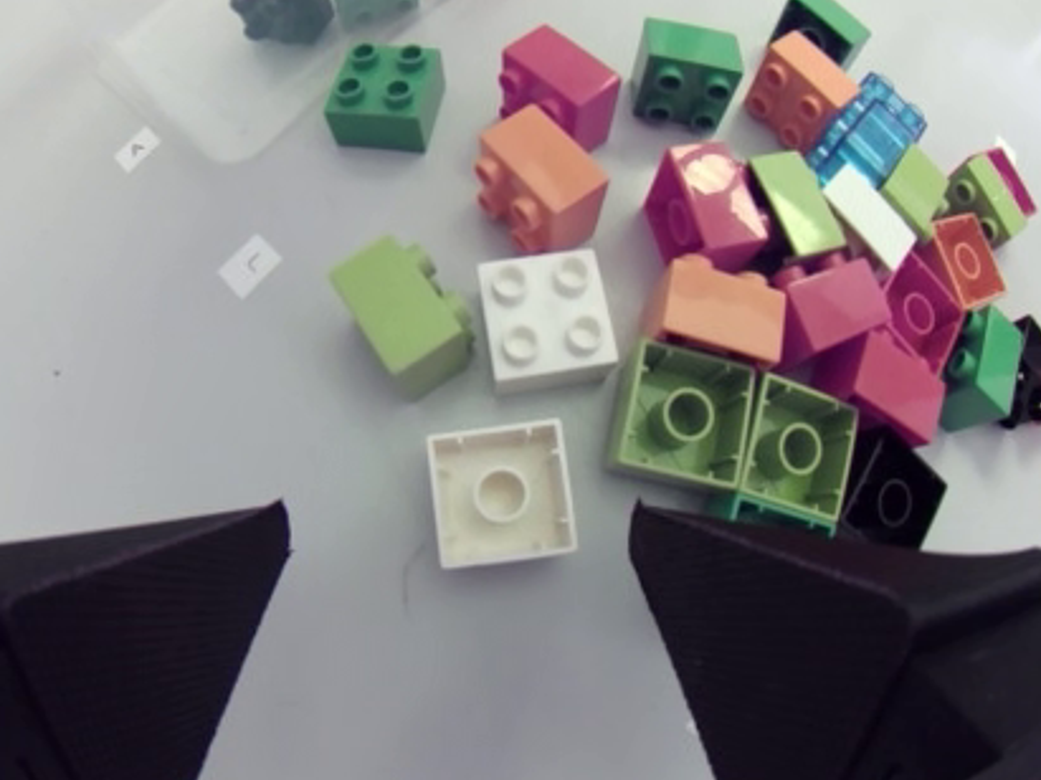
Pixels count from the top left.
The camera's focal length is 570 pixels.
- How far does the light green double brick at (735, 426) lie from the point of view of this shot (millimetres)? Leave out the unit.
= 130
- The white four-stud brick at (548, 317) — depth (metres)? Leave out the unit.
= 0.142
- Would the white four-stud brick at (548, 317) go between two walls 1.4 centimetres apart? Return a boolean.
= false
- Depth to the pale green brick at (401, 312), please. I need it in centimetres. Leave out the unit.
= 13.2
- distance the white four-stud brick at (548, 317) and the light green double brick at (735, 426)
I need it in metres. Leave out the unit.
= 0.055
